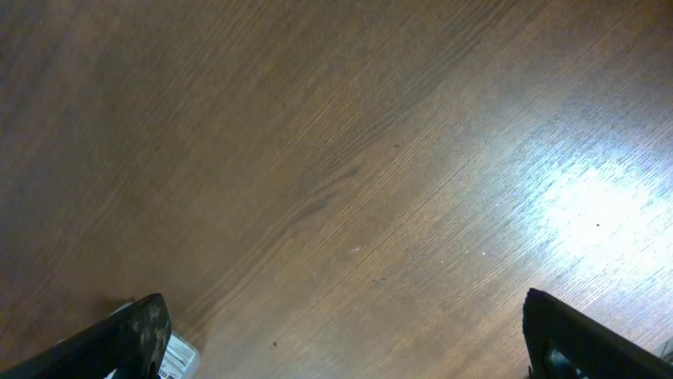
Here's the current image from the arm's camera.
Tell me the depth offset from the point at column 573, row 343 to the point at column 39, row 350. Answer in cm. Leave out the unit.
35.5

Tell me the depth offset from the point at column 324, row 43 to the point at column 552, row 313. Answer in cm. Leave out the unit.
-25.0

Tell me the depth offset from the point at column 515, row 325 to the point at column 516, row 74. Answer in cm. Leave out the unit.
23.2

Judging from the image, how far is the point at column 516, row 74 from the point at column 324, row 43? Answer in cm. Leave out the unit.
18.6

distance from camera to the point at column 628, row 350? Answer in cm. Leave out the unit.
6.2

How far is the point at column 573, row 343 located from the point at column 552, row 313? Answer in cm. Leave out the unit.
0.8

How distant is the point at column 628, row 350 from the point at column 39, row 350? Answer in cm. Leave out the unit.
58.7

